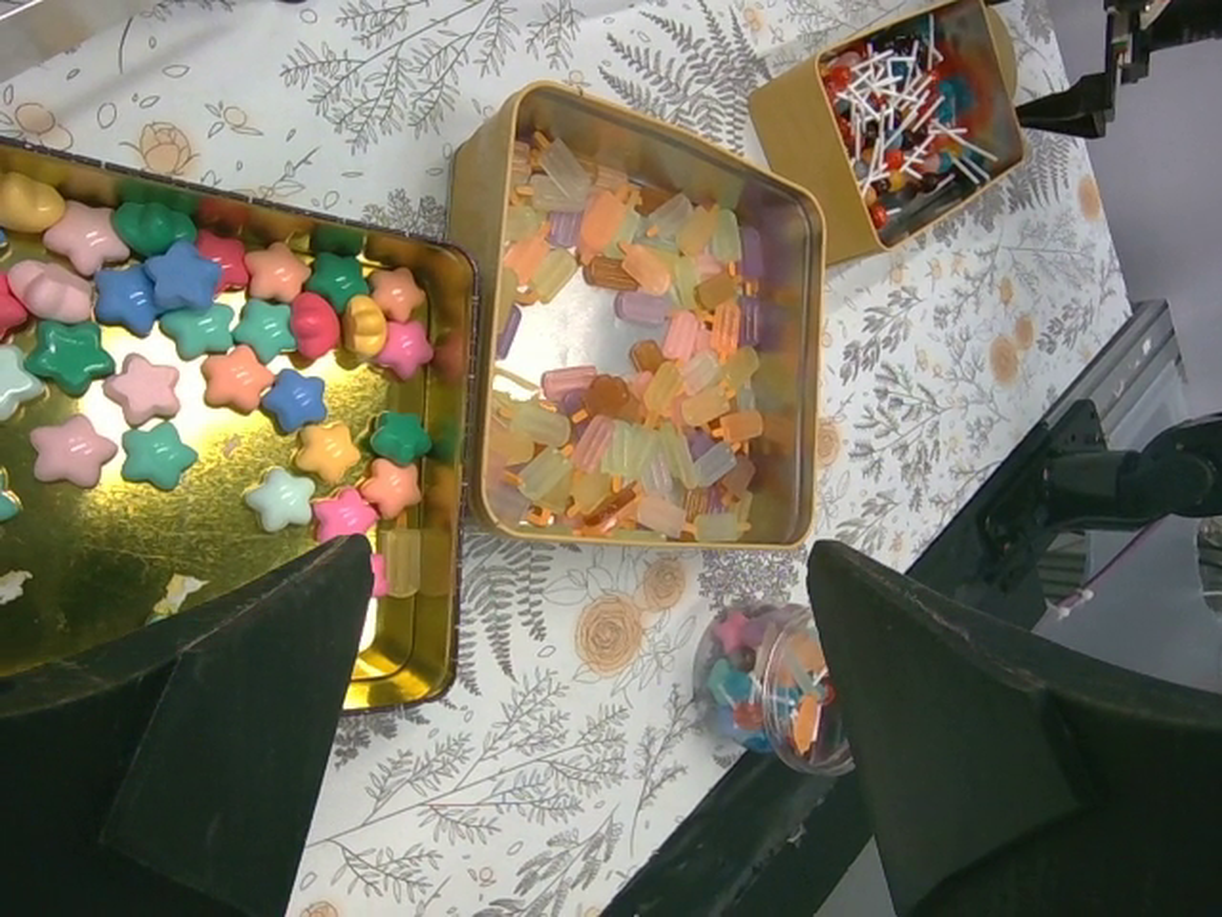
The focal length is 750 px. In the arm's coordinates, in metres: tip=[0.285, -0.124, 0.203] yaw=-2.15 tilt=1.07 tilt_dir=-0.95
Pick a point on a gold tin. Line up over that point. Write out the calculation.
Gold tin: at (104, 549)
Spot straight below the gripper: (341, 537)
Error right in the image ≈ -0.082 m
Error up in the image ≈ -0.003 m
Image right, in the arm's axes = (cos(yaw), sin(yaw)) = (cos(-2.15), sin(-2.15)) = (-0.547, -0.837)
Image up, in the arm's axes = (-sin(yaw), cos(yaw)) = (0.837, -0.547)
Move = error right · image right + error up · image up = -0.082 · (-0.547, -0.837) + (-0.003) · (0.837, -0.547) = (0.042, 0.070) m
Goal = tip + move = (0.285, -0.124) + (0.042, 0.070) = (0.327, -0.054) m
Distance to move = √(0.042² + 0.070²) = 0.082 m
Lined up to begin with (within 0.02 m)? 0.082 ≥ 0.02, so no
